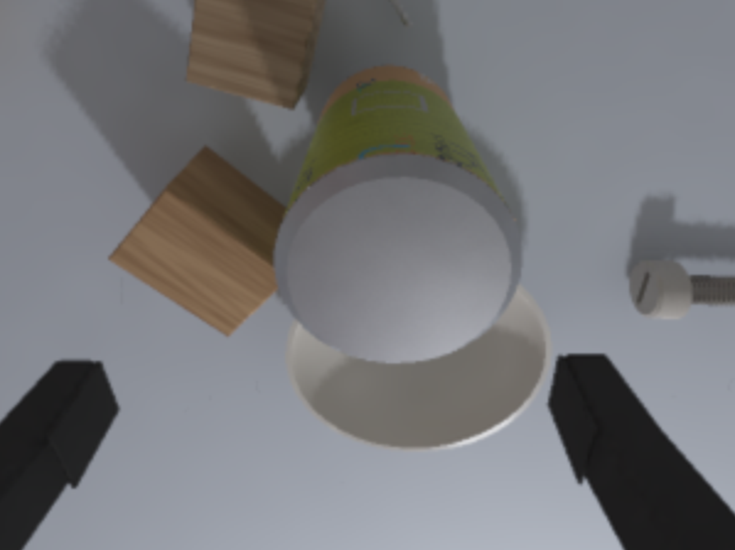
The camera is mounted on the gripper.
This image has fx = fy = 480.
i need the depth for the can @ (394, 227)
~116 mm
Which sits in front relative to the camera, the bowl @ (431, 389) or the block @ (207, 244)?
the block
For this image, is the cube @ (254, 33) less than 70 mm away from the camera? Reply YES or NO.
NO
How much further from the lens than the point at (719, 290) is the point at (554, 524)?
~157 mm
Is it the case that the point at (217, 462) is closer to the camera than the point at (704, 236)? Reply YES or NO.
NO
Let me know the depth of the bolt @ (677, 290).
~243 mm
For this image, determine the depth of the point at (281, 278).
~128 mm
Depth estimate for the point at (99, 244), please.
~265 mm
